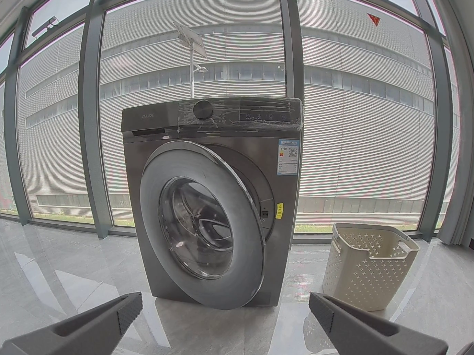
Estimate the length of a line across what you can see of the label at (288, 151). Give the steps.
True size ≈ 10.8 cm
Edge pixels: (287, 175), (289, 139)
Size in pixels = √((289 − 287)² + (175 − 139)²) = 36 px
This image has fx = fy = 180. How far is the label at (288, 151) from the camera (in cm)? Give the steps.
Depth = focal length × true size ÷ size in pixels = 180 × 10.8 ÷ 36 = 54.0 cm
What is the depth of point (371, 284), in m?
0.568
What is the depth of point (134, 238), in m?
1.370
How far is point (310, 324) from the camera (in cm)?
62.0
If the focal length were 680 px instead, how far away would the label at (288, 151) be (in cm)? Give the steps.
Depth = focal length × true size ÷ size in pixels = 680 × 10.8 ÷ 36 = 204.0 cm
